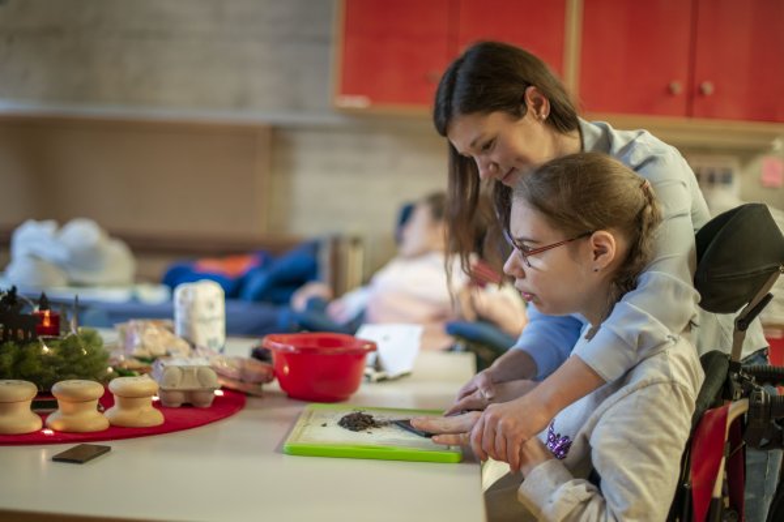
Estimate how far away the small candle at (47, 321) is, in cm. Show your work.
Edge pixels: (47, 309), (47, 336)
True size across the line of sight ≈ 4.2 cm
Size in pixels = 336 − 309 = 27 px
Focal length ≈ 910 px
Distance from the camera = focal length × true size / size in pixels = 910 × 4.2 / 27 = 141.6 cm
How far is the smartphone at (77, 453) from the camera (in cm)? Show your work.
Edge pixels: (51, 460), (111, 447)
True size across the line of sight ≈ 7.2 cm
Size in pixels = √((111 − 51)² + (460 − 447)²) = 61 px
Distance from the camera = focal length × true size / size in pixels = 910 × 7.2 / 61 = 107.4 cm
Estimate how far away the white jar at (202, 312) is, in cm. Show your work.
Edge pixels: (202, 280), (202, 350)
True size across the line of sight ≈ 13.0 cm
Size in pixels = 350 − 280 = 70 px
Distance from the camera = focal length × true size / size in pixels = 910 × 13.0 / 70 = 169.0 cm
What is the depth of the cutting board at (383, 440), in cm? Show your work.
Edge pixels: (283, 442), (462, 452)
True size across the line of sight ≈ 23.4 cm
Size in pixels = √((462 − 283)² + (452 − 442)²) = 179 px
Distance from the camera = focal length × true size / size in pixels = 910 × 23.4 / 179 = 119.0 cm
